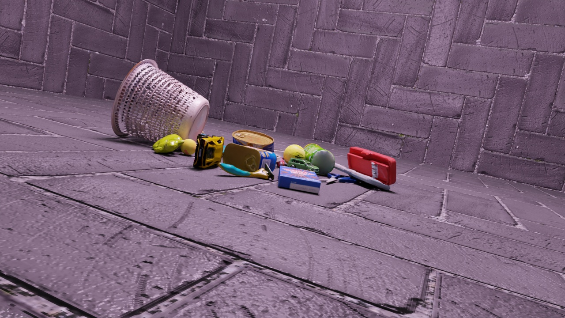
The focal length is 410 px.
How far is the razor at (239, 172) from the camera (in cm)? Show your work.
Opposite edges: (219, 166), (272, 172)
Physical size parallel to the image plane ~ 11.2 cm
Size in pixels = sqrt((272 - 219)**2 + (172 - 166)**2) = 53 px
Depth = focal length * physical size / size in pixels = 410 * 11.2 / 53 = 86.6 cm
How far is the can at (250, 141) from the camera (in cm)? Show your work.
Opposite edges: (231, 134), (273, 144)
Physical size parallel to the image plane ~ 13.6 cm
Size in pixels = sqrt((273 - 231)**2 + (144 - 134)**2) = 43 px
Depth = focal length * physical size / size in pixels = 410 * 13.6 / 43 = 129.7 cm
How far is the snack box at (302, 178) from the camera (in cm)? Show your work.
Opposite edges: (278, 175), (320, 184)
Physical size parallel to the image plane ~ 9.5 cm
Size in pixels = sqrt((320 - 278)**2 + (184 - 175)**2) = 43 px
Depth = focal length * physical size / size in pixels = 410 * 9.5 / 43 = 90.6 cm
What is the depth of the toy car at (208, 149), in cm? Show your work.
Opposite edges: (212, 135), (207, 168)
Physical size parallel to the image plane ~ 7.5 cm
Size in pixels = sqrt((212 - 207)**2 + (168 - 135)**2) = 33 px
Depth = focal length * physical size / size in pixels = 410 * 7.5 / 33 = 93.2 cm
